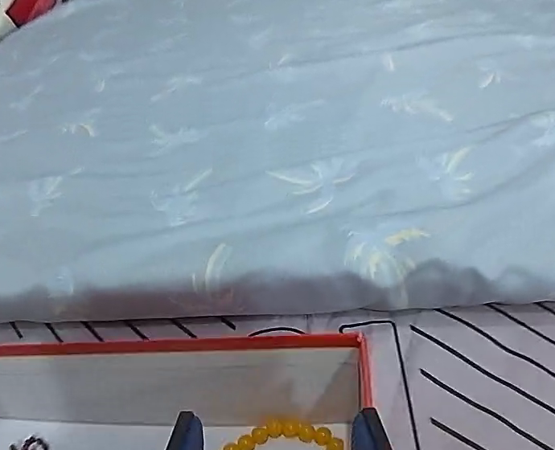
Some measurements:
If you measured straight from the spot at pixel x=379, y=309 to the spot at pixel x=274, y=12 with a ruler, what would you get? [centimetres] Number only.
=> 42.5
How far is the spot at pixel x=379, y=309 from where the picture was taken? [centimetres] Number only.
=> 24.6
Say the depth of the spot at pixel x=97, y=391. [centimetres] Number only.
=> 20.4
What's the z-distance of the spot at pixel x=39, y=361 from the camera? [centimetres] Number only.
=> 19.3
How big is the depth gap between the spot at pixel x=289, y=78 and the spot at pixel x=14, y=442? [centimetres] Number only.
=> 17.8
